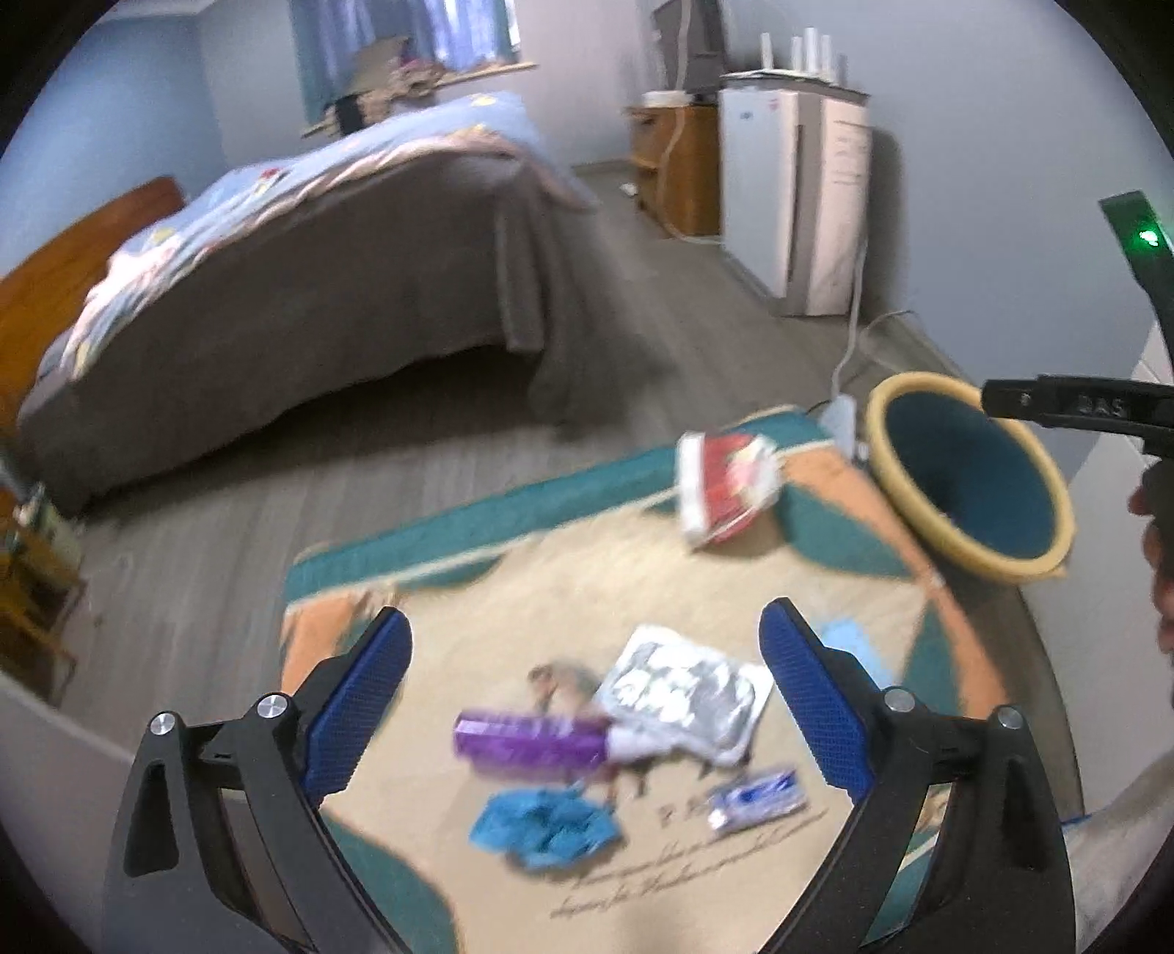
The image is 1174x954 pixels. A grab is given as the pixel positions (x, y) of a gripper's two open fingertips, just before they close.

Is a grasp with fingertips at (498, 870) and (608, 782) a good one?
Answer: Yes

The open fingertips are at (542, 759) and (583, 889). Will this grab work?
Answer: No

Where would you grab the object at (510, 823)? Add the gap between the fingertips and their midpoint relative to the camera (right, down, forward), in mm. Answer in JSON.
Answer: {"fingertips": [[479, 852], [618, 801]], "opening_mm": 88, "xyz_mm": [-23, 195, 200]}

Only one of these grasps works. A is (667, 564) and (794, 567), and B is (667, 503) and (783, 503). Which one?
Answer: B

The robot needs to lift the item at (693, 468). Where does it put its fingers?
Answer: [[669, 496], [781, 510]]

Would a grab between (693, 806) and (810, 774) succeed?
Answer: Yes

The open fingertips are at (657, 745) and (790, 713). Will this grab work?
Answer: No

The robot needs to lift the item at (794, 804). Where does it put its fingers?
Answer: [[684, 822], [820, 773]]

